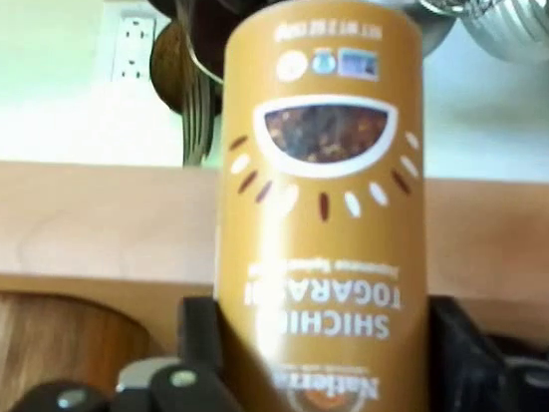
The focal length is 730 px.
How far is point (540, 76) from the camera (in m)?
0.604
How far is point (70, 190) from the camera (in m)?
0.245
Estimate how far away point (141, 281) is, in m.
0.236
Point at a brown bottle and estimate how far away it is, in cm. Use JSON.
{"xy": [323, 222], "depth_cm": 14.7}
